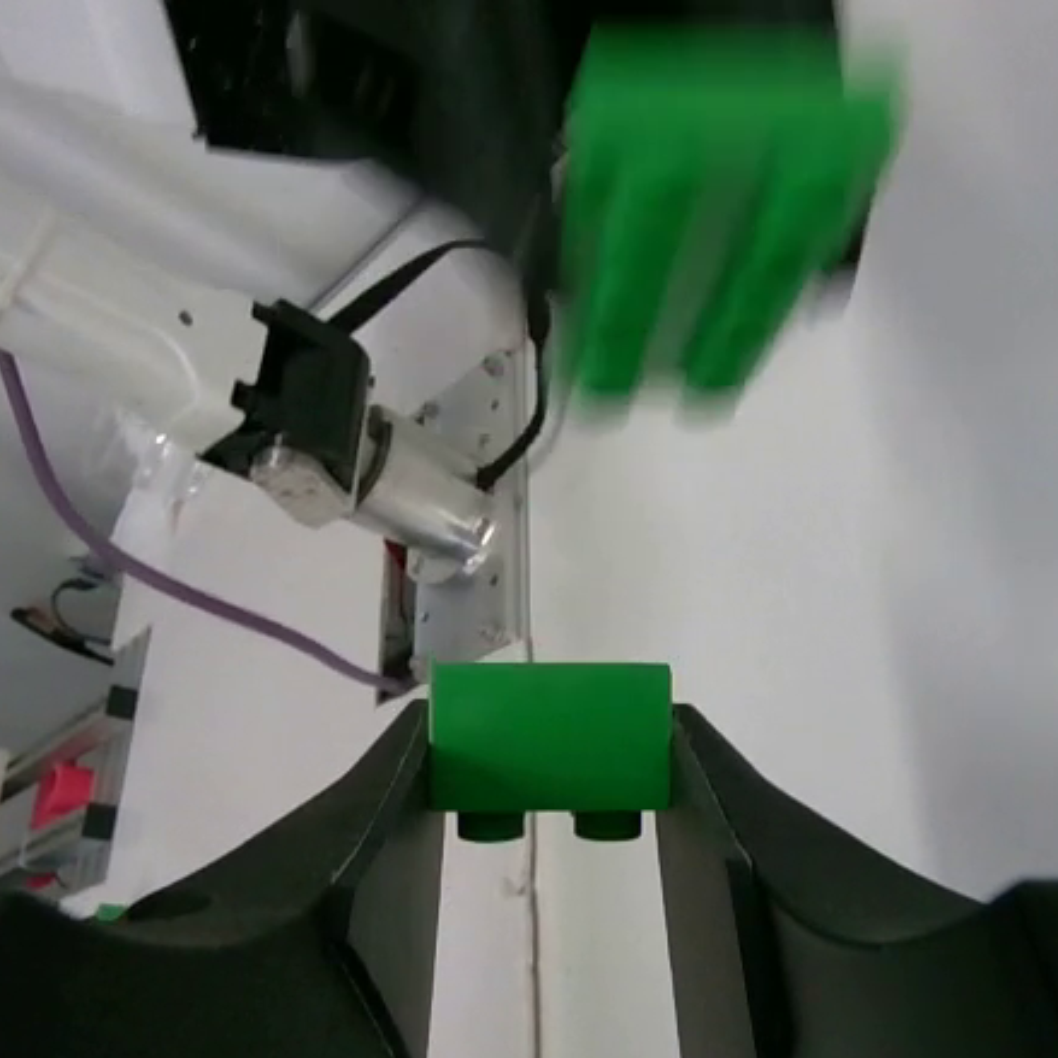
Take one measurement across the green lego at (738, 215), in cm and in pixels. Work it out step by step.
True span ≈ 3.0 cm
Edges: (564, 213), (861, 217)
Apparent span = √((861 - 564)² + (217 - 213)²) = 297 px
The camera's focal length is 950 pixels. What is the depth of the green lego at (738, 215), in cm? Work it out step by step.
Distance from the camera = focal length × true span / apparent span = 950 × 3.0 / 297 = 9.6 cm
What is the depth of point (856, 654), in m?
0.354
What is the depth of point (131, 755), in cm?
82.9
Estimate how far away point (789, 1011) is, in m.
0.064
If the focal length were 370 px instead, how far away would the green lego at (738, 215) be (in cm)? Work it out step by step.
Distance from the camera = focal length × true span / apparent span = 370 × 3.0 / 297 = 3.7 cm
